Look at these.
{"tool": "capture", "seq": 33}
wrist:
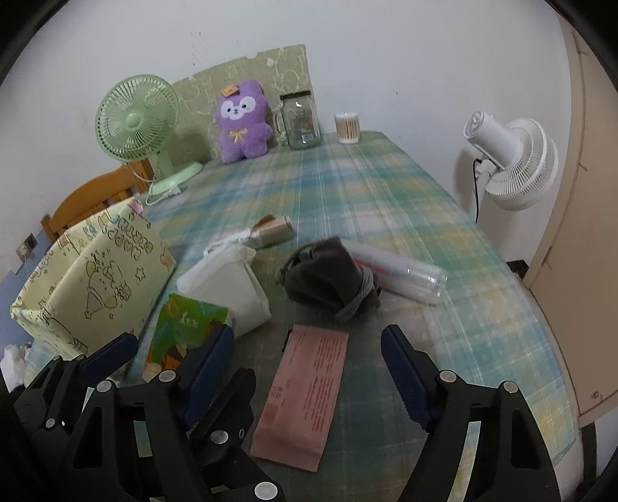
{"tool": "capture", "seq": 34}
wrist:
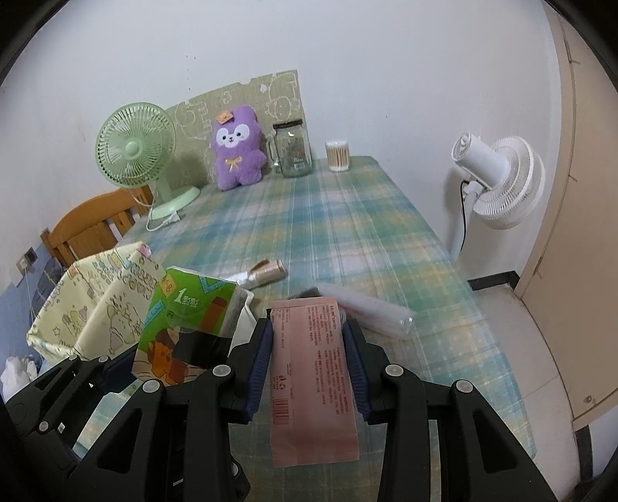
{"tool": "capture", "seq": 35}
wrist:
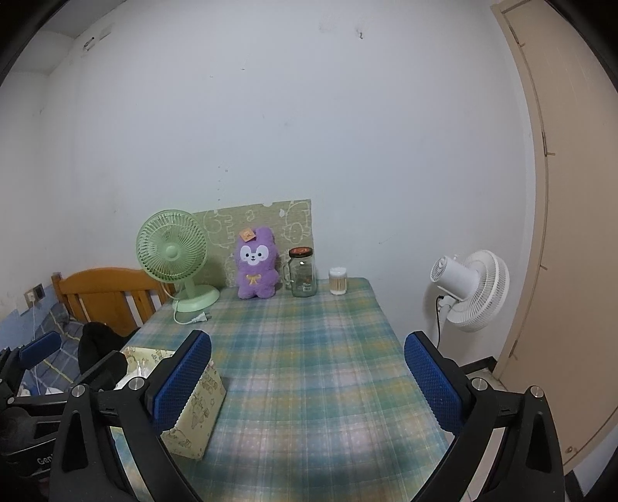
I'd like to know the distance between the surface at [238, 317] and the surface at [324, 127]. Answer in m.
0.637
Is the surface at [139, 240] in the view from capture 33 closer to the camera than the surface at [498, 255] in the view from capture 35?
Yes
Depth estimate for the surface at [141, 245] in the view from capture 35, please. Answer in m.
0.544
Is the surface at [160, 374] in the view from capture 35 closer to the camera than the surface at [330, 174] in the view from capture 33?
Yes
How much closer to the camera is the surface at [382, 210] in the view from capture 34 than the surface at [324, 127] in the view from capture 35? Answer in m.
0.295
